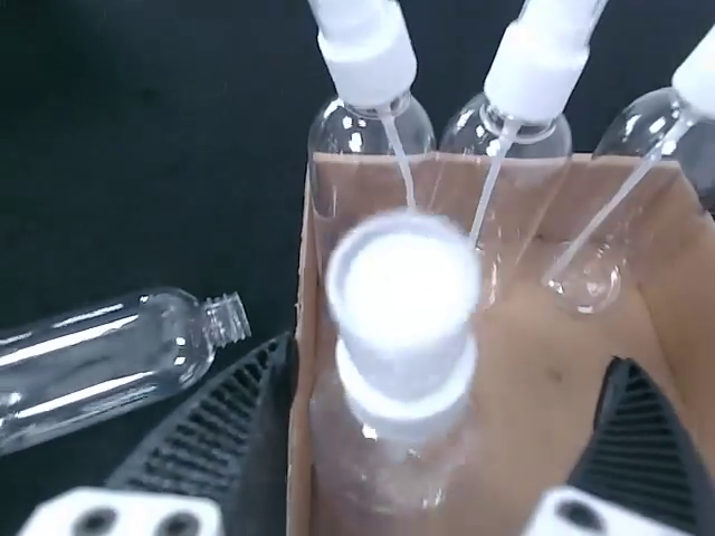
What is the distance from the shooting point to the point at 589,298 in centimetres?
21.9

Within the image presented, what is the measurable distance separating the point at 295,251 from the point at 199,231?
4.7cm

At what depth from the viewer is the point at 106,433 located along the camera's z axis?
0.19 metres

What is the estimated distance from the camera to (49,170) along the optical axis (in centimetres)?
25.2

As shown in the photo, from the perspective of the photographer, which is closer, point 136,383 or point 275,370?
point 275,370

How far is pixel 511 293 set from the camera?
223 mm

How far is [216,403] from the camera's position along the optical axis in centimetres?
10.1

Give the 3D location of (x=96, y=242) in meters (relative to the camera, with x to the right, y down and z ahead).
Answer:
(-0.116, -0.010, 0.232)

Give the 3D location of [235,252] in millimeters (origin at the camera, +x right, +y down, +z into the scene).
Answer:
(-53, -5, 228)

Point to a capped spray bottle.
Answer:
[403, 323]

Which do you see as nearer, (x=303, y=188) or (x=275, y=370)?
(x=275, y=370)

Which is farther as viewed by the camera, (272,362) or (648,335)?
(648,335)

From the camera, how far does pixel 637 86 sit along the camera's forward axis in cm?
28.8

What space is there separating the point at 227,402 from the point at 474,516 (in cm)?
12.2

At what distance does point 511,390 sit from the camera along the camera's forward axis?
20.2 centimetres

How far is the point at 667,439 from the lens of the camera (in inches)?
3.49

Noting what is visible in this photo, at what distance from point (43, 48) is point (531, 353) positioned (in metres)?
0.31

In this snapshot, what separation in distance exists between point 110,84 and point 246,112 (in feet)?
0.26
